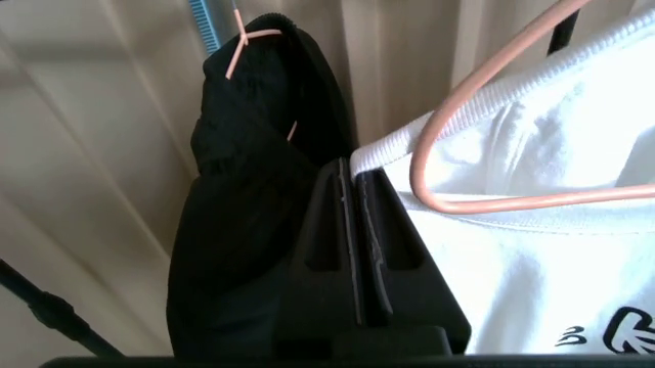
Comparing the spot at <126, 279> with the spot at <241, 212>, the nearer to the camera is the spot at <241, 212>.
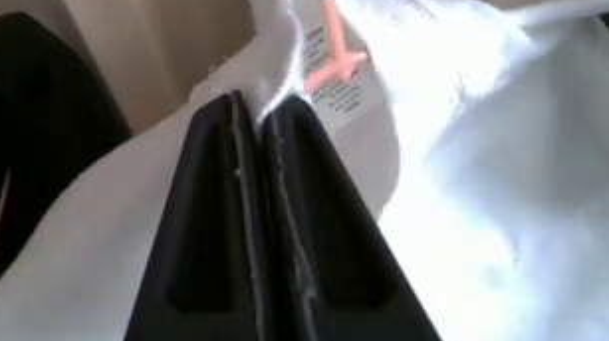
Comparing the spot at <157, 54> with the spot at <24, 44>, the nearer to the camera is the spot at <24, 44>.
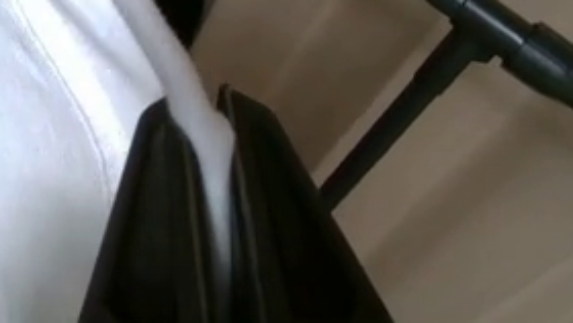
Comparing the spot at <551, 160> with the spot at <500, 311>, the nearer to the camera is the spot at <551, 160>.
